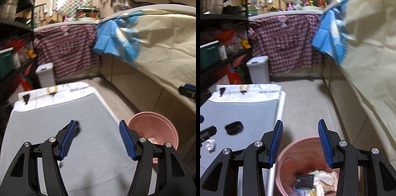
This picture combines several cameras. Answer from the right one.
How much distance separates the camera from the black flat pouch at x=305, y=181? 377 mm
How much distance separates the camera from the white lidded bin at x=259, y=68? 1018 mm
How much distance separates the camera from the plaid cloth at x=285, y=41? 1059 mm
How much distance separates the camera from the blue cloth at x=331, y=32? 556 mm
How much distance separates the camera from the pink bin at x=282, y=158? 303 mm
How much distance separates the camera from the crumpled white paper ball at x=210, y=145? 263 mm
